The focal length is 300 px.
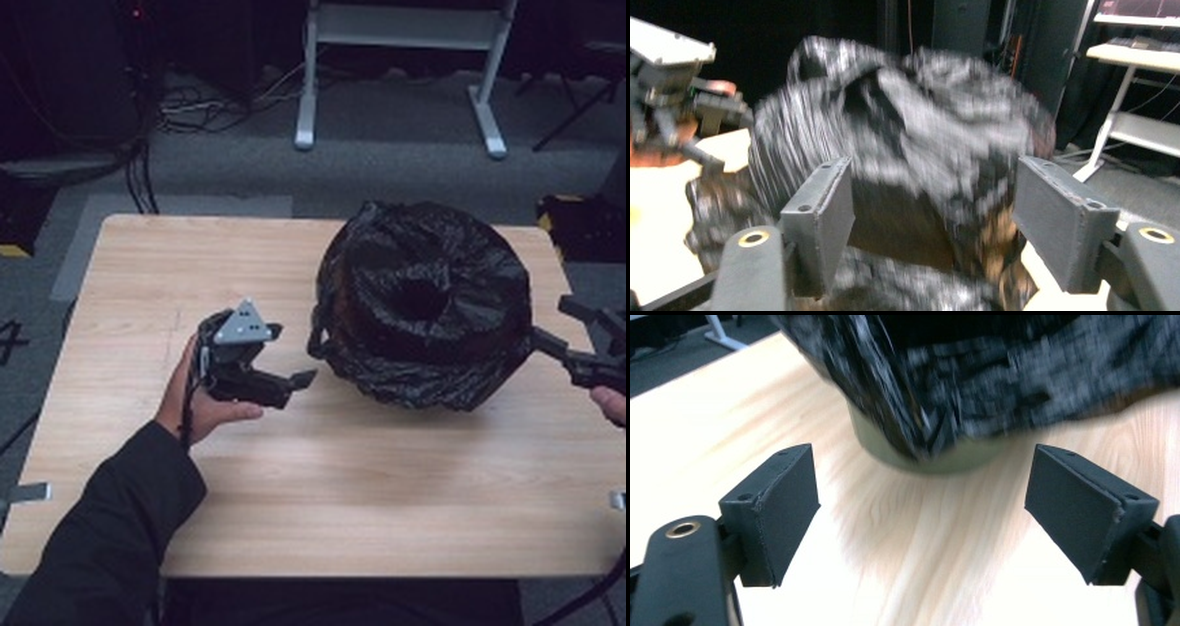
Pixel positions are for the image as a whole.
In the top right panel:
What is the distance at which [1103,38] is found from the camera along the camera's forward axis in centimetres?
154.7

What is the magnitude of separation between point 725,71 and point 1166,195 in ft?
7.475

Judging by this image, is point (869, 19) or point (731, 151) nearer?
point (731, 151)

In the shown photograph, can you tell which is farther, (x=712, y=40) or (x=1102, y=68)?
(x=1102, y=68)

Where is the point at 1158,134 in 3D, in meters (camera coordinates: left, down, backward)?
(-1.339, -0.115, -1.525)

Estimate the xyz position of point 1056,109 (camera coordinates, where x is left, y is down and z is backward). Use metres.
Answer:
(-0.873, -0.265, -1.676)

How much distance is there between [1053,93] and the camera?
1.675 m

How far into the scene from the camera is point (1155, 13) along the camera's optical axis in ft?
4.473

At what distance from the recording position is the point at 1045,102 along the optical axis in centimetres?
175.0

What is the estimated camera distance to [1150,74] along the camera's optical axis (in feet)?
4.958

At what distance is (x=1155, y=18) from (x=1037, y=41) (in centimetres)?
54.7

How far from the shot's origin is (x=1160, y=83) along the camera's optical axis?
4.964 ft

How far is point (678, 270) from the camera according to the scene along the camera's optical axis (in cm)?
32.2

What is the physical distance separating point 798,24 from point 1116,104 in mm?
1670

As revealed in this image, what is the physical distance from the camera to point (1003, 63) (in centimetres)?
197.0

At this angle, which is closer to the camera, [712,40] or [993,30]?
[712,40]

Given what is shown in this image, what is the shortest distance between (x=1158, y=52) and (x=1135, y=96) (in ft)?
1.403
